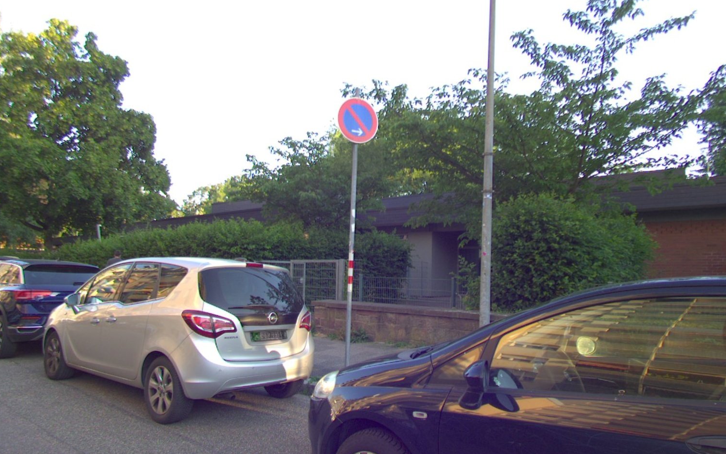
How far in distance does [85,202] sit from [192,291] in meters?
20.1

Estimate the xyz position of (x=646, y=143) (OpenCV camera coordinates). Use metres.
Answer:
(5.40, -1.55, 9.42)

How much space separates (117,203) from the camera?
68.7 ft

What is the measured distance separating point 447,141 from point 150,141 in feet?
61.6

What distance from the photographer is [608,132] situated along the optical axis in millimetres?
10200

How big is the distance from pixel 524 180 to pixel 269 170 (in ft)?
29.3

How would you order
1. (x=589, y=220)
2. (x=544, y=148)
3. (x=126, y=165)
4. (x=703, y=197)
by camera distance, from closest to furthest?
(x=589, y=220)
(x=544, y=148)
(x=703, y=197)
(x=126, y=165)

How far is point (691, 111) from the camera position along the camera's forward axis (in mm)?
8941

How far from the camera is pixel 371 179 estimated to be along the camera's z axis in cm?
1488

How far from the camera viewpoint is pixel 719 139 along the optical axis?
1656 inches

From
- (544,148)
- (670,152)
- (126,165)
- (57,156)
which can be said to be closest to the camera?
(544,148)

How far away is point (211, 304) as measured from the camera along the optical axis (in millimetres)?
4360

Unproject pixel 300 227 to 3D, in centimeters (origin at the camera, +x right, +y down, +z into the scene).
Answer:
(-178, 3, 1366)

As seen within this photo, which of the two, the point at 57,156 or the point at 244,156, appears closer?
the point at 244,156

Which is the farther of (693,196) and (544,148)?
(693,196)

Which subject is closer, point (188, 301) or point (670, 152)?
point (188, 301)

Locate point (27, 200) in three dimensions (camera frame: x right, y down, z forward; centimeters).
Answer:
(-1510, -113, 2132)

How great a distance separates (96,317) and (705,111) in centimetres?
1096

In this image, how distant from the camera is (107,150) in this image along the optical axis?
21.6 metres

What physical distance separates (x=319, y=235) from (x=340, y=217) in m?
2.91

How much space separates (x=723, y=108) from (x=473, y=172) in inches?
189

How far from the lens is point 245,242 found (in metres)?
12.1

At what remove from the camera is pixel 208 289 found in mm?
4552
